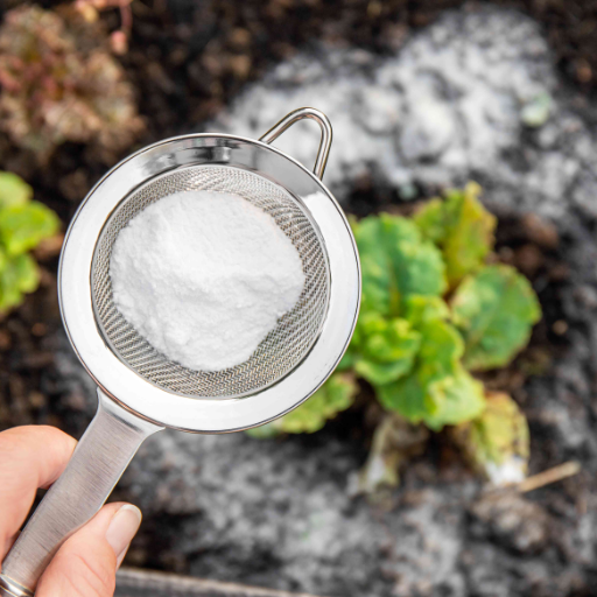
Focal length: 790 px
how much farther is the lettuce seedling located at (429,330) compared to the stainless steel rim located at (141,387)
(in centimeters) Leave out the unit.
8.2
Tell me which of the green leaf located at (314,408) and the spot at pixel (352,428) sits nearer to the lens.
green leaf located at (314,408)
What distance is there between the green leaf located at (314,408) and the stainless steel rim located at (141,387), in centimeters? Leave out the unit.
10.6
